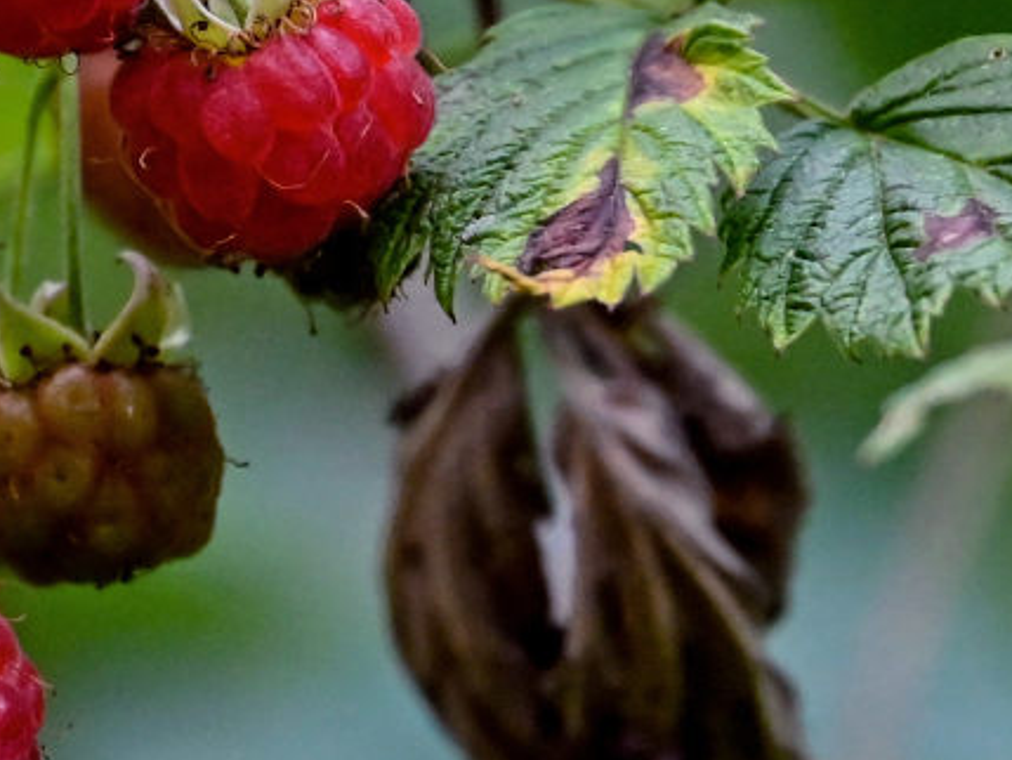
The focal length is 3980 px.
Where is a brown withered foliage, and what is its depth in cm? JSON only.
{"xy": [619, 617], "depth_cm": 22.1}
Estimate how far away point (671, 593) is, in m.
0.22
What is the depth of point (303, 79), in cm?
18.2
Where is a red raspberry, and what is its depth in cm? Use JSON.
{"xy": [279, 121], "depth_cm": 18.3}
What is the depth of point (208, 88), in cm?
18.6
